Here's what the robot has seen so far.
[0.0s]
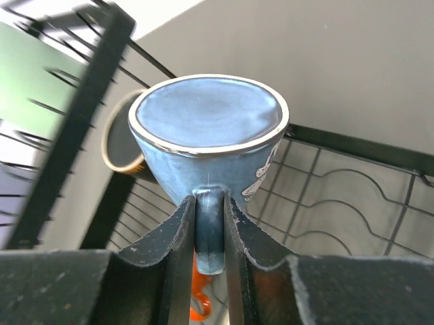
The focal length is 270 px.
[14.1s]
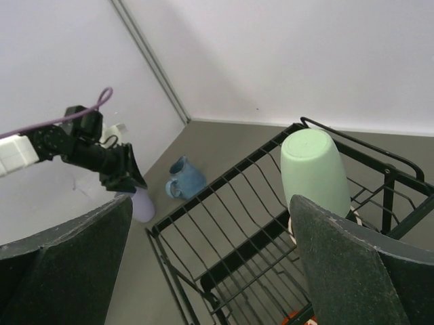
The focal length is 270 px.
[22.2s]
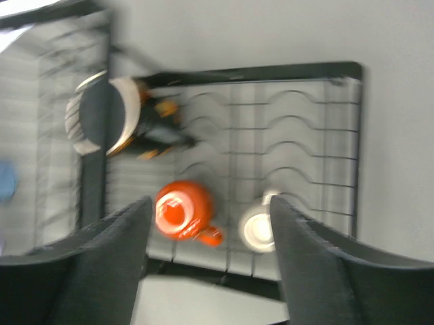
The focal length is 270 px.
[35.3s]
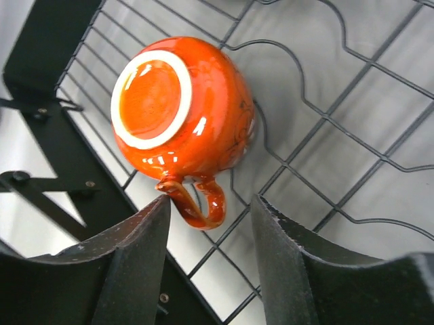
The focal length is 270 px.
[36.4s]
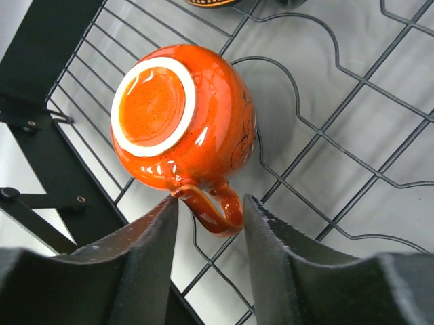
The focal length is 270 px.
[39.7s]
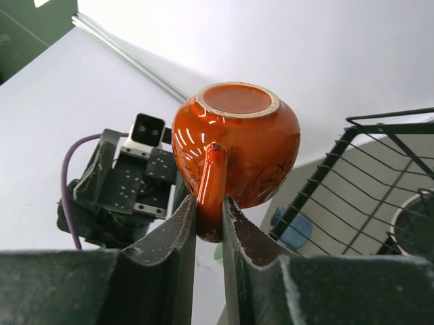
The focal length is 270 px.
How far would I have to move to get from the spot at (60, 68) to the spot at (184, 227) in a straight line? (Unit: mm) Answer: approx. 954 mm
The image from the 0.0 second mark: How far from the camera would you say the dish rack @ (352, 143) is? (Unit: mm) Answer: approx. 249 mm
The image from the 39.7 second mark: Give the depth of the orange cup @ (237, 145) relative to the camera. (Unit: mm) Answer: approx. 140 mm
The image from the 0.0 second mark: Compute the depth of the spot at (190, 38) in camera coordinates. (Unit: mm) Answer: approx. 521 mm
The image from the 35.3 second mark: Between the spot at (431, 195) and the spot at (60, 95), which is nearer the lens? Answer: the spot at (431, 195)
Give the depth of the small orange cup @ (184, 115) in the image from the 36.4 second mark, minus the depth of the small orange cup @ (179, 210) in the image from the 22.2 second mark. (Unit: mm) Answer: -229 mm
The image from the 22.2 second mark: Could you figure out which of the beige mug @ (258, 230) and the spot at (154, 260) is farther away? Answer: the spot at (154, 260)
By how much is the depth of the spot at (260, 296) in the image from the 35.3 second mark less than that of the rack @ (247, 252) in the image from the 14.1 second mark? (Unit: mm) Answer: 338 mm
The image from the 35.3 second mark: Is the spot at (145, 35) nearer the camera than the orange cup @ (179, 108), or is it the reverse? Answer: the orange cup @ (179, 108)
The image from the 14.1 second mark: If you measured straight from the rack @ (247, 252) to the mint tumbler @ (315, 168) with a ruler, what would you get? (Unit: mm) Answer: approx. 294 mm
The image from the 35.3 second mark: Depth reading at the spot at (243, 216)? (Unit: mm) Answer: approx. 183 mm
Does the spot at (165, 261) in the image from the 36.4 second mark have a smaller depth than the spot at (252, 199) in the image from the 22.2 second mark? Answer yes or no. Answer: yes
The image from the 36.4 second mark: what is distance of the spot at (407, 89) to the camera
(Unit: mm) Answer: approx. 152 mm
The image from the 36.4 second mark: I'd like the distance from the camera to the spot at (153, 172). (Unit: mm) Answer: approx. 128 mm
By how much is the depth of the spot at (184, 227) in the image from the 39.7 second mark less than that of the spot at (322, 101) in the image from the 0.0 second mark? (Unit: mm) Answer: 231 mm
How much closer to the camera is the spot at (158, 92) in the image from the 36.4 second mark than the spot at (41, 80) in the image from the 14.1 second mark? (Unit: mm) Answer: 559 mm
